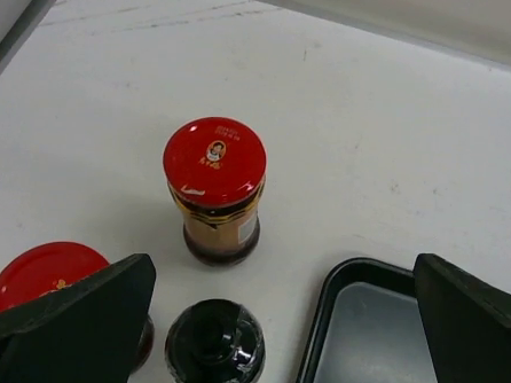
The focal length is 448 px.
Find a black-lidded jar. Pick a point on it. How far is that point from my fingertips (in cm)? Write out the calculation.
Where the fingertips would meet: pixel (282, 264), depth ≈ 14.9 cm
Black-lidded jar: pixel (215, 349), depth ≈ 24.7 cm
Ahead = object depth − fingertip depth = 24.7 − 14.9 = 9.8 cm
Right of the fingertips ≈ -4.0 cm
Down from the fingertips ≈ 5.8 cm
Straight-line distance = √(ahead² + right² + down²) = √(9.8² + (-4.0)² + 5.8²) = 12.1 cm
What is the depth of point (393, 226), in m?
0.433
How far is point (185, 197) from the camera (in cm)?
27.8
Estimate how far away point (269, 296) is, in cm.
38.9
